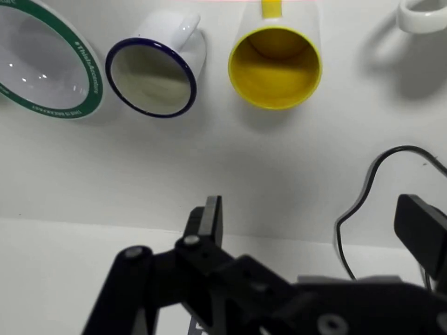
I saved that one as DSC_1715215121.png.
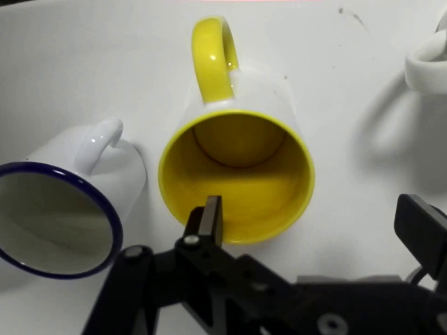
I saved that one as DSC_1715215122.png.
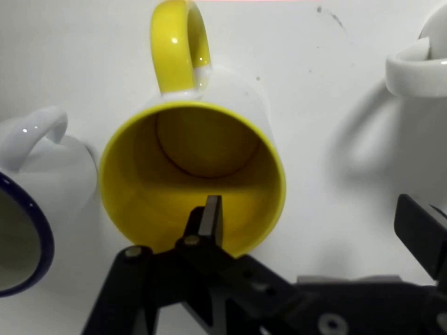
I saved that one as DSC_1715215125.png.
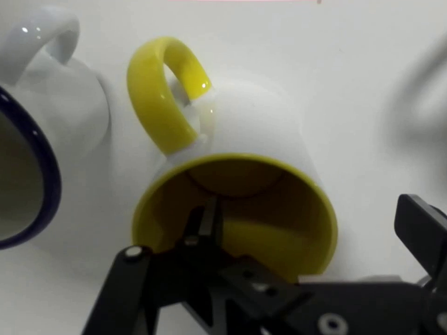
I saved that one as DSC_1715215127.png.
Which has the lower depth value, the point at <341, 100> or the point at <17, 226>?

the point at <17, 226>

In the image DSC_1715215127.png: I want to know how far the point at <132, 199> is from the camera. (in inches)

9.3 inches

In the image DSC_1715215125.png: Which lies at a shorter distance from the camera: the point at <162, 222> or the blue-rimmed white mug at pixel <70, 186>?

the point at <162, 222>

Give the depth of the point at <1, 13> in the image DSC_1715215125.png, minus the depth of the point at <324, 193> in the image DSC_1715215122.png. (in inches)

-3.0 inches

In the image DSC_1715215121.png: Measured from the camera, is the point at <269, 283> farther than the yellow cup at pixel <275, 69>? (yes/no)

no

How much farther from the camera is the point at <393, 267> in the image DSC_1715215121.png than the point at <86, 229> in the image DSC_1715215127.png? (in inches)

14.2 inches

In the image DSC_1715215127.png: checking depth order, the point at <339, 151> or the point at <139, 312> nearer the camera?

the point at <139, 312>

